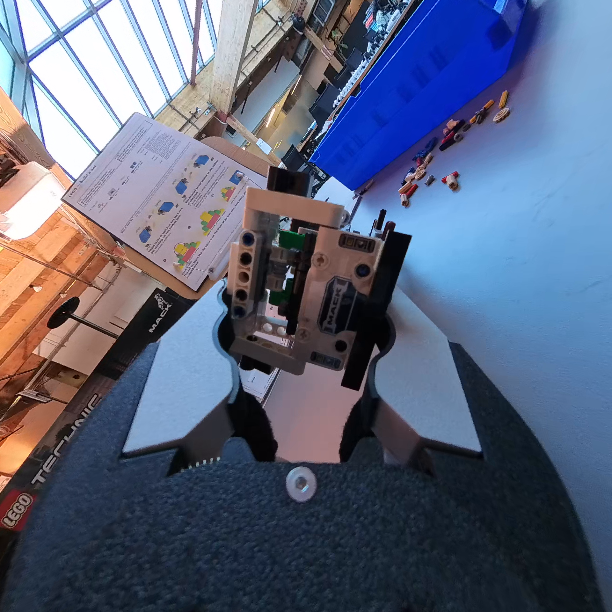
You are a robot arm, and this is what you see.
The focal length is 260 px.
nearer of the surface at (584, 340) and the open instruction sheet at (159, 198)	the surface at (584, 340)
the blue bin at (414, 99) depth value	330 mm
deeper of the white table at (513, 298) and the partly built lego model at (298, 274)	the white table
